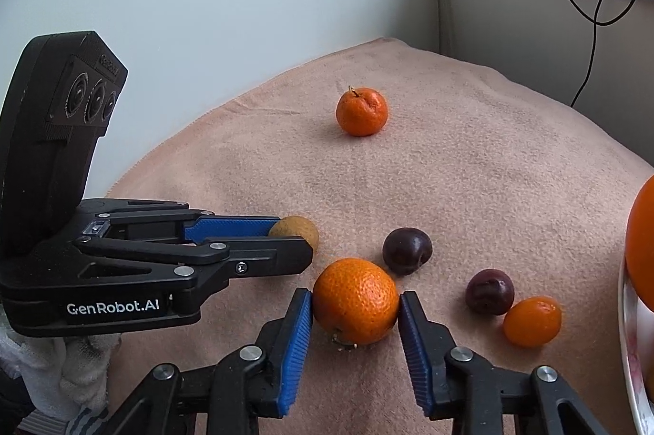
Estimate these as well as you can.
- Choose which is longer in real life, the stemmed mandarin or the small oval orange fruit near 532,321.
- The stemmed mandarin.
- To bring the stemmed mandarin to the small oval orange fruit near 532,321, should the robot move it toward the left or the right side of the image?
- Right.
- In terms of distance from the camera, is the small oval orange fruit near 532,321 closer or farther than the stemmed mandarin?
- Closer.
